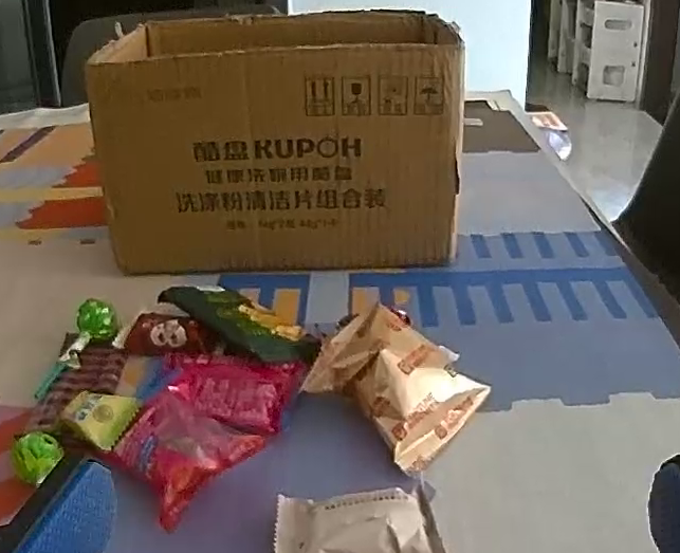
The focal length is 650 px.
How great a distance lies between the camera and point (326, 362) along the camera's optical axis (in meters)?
0.313

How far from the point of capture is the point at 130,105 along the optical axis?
372 millimetres

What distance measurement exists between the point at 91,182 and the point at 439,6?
1.151m

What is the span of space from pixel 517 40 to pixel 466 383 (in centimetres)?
142.1

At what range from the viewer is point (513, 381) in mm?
331

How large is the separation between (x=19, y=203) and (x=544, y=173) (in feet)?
1.630

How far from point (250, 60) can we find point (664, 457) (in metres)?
0.306

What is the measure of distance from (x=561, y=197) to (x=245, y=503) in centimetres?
38.8

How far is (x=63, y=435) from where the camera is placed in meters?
0.290

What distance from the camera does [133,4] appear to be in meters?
3.351

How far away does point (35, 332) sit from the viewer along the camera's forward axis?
384 mm

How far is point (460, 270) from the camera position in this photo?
43.3 cm

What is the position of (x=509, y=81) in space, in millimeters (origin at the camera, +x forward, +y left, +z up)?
(1570, -427, 496)

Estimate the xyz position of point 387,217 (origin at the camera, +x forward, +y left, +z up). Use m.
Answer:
(0.413, -0.030, 0.038)

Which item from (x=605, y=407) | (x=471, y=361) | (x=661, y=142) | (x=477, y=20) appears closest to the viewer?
(x=605, y=407)

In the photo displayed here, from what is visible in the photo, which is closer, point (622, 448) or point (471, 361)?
point (622, 448)

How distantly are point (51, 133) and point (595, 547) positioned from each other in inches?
30.00

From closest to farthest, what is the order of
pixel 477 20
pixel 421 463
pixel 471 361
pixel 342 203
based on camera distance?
pixel 421 463, pixel 471 361, pixel 342 203, pixel 477 20

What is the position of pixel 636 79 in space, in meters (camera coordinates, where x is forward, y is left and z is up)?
(3.398, -1.714, 1.147)

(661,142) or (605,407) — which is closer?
(605,407)

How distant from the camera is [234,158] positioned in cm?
39.2

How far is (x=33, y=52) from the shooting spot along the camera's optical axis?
1691 millimetres

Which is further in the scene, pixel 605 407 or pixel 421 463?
pixel 605 407
